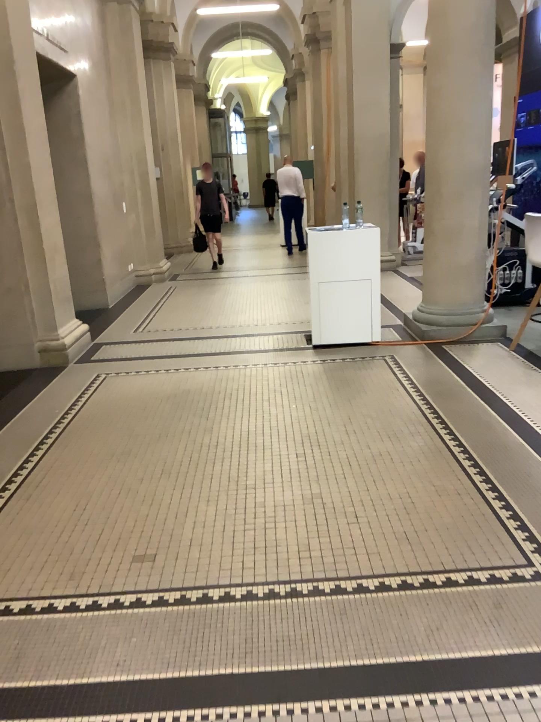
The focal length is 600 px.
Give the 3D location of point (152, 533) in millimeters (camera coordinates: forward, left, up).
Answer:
(2580, 502, -771)

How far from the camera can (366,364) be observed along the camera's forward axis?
4676 mm

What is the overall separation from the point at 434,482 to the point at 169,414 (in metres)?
1.79

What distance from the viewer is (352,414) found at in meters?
3.72

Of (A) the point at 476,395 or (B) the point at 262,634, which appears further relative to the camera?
(A) the point at 476,395

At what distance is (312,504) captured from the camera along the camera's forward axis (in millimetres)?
2725

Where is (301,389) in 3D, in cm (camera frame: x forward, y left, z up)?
(423, -23, -25)

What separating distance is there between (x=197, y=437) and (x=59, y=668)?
175cm

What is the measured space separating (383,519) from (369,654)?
0.78 m

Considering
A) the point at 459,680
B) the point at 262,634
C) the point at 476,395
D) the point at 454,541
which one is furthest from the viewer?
the point at 476,395

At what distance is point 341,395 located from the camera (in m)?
4.07

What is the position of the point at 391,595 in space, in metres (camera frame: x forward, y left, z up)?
(2.11, -0.43, -0.85)

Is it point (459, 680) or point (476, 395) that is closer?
point (459, 680)

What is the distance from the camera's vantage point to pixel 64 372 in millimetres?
4926

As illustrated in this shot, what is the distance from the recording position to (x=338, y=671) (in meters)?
1.80

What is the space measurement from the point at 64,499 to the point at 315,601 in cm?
141

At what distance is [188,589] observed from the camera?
220cm

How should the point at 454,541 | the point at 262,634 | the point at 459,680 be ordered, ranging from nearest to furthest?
the point at 459,680 < the point at 262,634 < the point at 454,541

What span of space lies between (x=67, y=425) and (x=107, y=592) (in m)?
1.78

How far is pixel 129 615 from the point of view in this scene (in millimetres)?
2092

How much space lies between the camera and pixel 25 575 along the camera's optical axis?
7.70ft

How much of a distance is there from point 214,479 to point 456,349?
8.76ft
